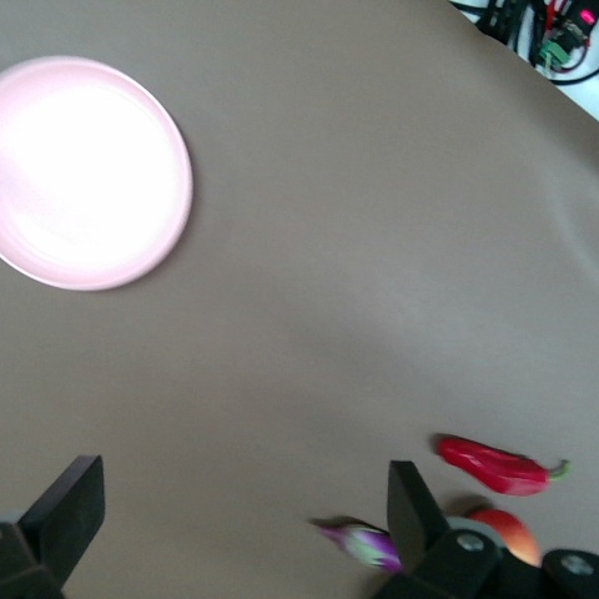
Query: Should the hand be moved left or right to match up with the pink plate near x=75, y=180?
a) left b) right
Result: a
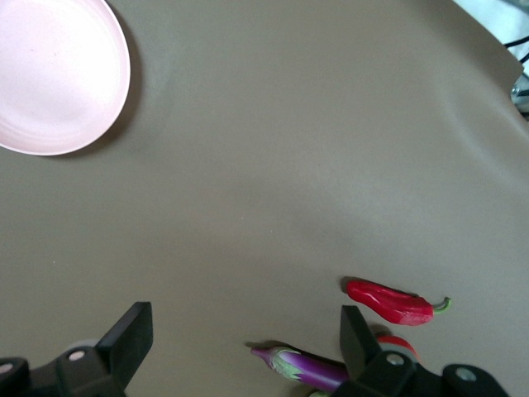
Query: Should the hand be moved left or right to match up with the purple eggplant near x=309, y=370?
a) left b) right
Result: b
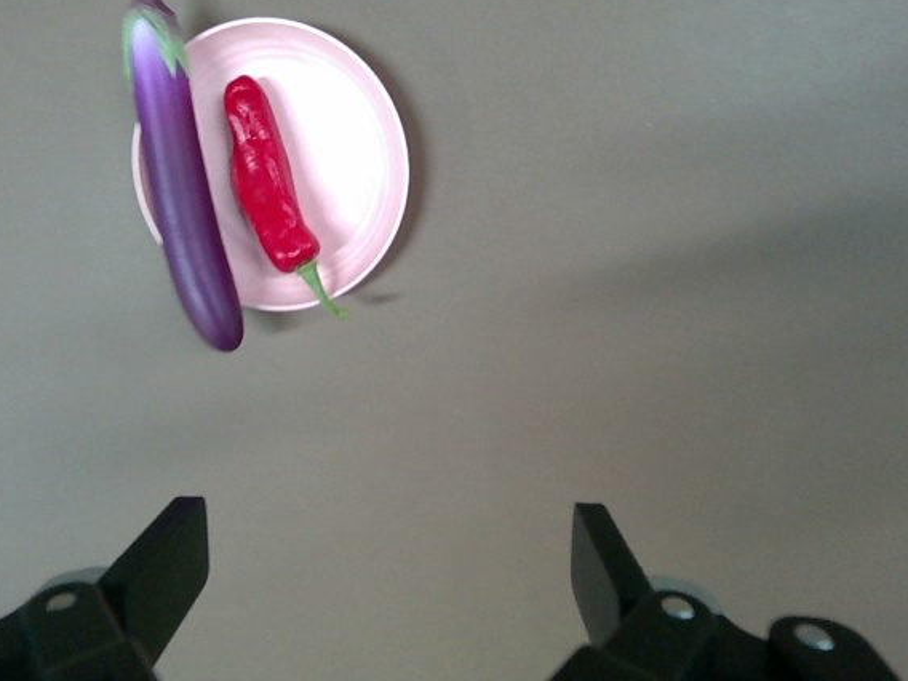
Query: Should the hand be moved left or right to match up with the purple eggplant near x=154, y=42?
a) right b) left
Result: b
